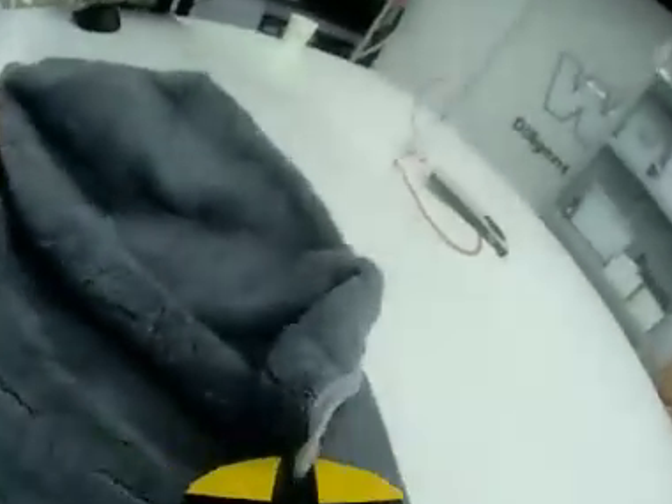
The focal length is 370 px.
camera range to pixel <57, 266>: 124 millimetres
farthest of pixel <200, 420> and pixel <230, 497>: Pixel <200, 420>
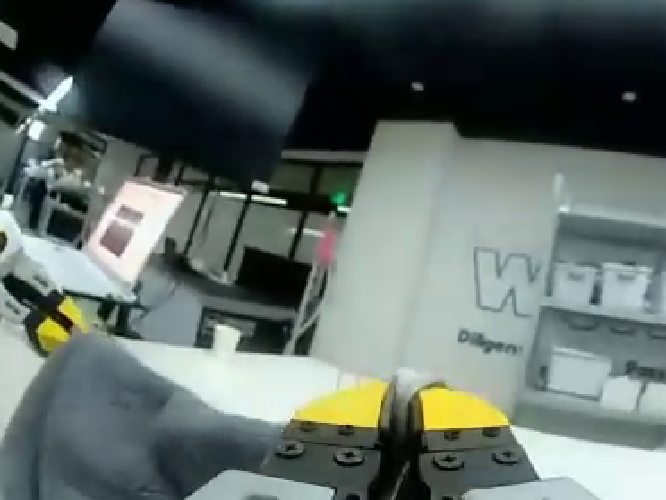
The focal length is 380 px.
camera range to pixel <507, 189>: 2692 millimetres
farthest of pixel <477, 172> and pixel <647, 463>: Pixel <477, 172>
